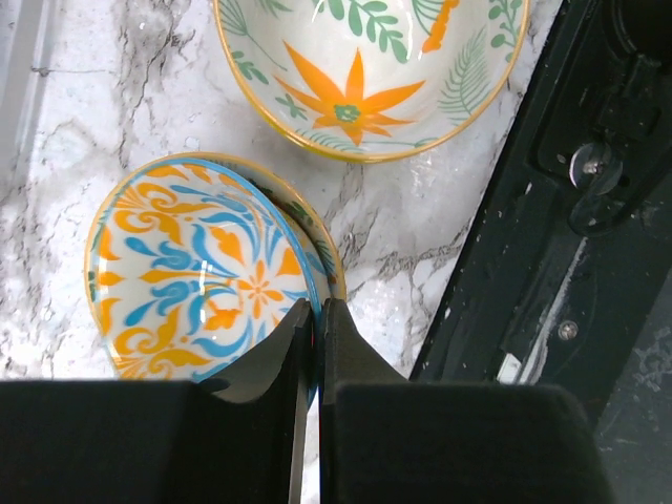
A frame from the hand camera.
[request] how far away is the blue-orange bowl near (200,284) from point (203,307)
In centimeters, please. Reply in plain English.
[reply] My estimate is 1.2 cm.
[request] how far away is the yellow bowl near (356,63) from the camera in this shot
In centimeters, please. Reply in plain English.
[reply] Its depth is about 20.1 cm.
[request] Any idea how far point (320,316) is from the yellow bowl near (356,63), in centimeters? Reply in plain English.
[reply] Roughly 13.6 cm in a straight line.
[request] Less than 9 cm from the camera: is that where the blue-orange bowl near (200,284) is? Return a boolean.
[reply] false
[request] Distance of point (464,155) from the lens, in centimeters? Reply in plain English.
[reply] Maybe 23.2 cm.
